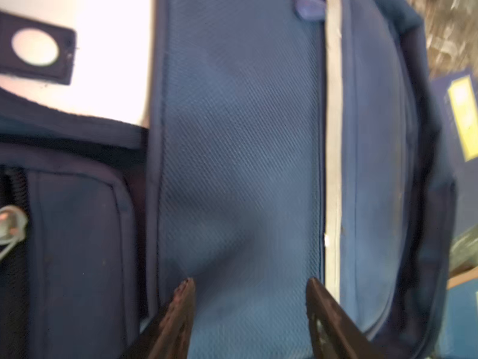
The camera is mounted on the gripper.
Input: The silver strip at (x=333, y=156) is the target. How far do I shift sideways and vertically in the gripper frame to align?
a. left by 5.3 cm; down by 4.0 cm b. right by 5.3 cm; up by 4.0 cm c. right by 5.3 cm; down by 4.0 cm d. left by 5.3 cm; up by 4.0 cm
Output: b.
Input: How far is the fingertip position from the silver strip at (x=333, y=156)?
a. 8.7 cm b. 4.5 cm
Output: a.
